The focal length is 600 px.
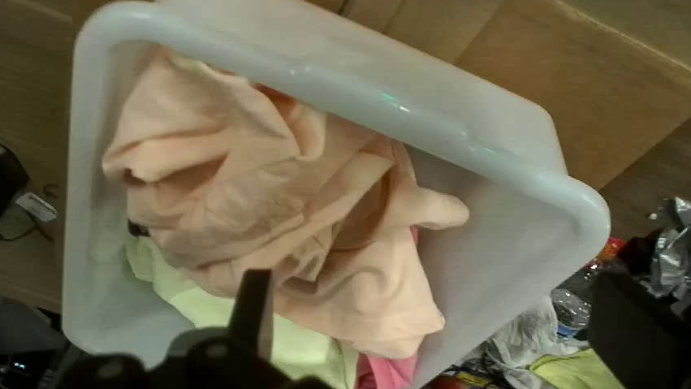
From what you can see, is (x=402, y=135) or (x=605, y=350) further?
(x=402, y=135)

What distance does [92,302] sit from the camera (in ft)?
1.523

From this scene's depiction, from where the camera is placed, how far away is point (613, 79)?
343 mm

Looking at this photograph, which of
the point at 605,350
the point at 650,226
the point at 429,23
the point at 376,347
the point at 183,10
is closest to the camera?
the point at 605,350

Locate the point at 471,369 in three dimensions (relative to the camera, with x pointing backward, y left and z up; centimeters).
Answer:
(-113.7, -23.9, -33.5)

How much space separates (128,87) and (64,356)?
9.459 feet

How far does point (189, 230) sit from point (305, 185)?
6.5 centimetres

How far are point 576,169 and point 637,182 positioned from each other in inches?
15.77

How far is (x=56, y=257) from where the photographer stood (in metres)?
1.074

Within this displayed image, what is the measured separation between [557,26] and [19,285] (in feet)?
3.893

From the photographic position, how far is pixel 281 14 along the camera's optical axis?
0.938 ft

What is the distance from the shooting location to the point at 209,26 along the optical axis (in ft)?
0.805

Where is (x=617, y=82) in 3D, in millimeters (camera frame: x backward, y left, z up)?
(-343, -152, 63)

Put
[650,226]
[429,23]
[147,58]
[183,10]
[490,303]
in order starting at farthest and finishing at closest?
[650,226], [490,303], [429,23], [147,58], [183,10]

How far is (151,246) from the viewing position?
0.466 meters

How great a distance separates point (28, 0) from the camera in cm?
67.7

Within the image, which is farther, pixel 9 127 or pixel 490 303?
pixel 9 127

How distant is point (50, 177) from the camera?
0.911 m

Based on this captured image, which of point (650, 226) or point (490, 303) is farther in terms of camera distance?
point (650, 226)

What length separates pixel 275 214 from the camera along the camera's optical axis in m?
0.297

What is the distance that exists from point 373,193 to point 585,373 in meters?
0.783

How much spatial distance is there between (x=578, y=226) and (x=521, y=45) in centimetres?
10.7

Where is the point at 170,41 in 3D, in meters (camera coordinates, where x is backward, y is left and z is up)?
(-0.247, 0.073, 0.064)
